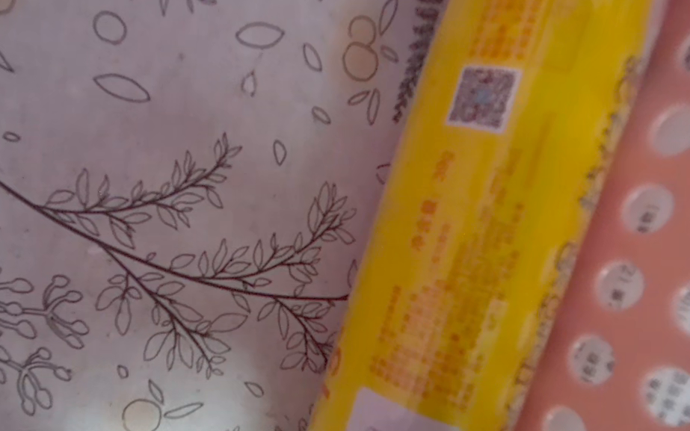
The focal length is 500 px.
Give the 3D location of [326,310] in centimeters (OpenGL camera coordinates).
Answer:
(-0.6, -2.2, -12.4)

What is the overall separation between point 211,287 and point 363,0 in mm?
70

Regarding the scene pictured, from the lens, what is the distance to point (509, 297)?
0.094 metres

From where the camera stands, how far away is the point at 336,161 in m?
0.120

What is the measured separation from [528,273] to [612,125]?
0.028 m

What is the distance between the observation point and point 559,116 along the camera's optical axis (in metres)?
0.092

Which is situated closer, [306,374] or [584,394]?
[584,394]

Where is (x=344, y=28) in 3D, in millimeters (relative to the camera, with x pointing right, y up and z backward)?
(-1, 39, -116)

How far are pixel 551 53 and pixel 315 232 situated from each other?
2.28 inches

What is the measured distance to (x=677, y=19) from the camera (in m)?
0.102

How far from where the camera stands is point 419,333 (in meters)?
0.094

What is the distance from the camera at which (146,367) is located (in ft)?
0.354

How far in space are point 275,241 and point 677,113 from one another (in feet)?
0.256

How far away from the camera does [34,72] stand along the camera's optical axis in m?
0.092

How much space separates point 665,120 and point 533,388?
0.167 feet

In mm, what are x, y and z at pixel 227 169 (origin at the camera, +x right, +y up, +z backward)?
(-27, 9, -110)

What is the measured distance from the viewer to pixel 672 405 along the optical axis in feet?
0.268

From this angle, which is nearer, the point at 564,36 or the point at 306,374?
the point at 564,36

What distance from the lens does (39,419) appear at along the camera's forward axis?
10.0 centimetres

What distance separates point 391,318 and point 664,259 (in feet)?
0.145
